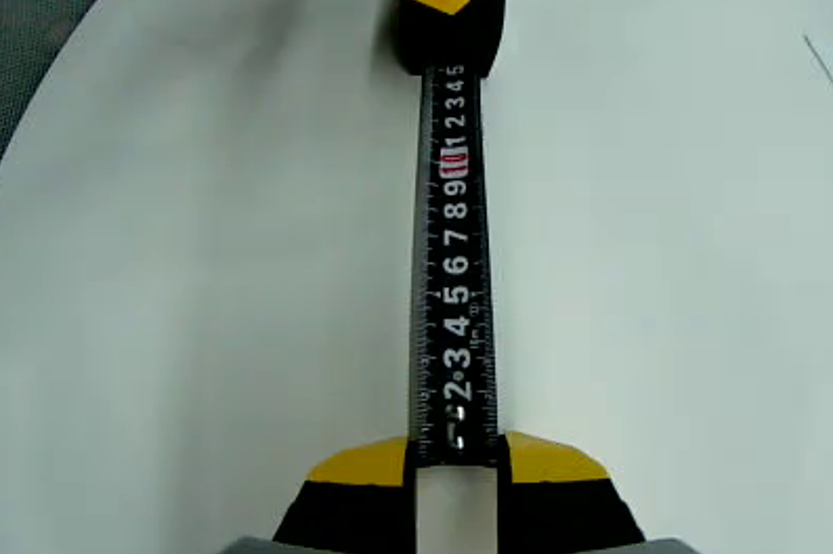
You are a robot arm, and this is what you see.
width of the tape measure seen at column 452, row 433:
2 centimetres.
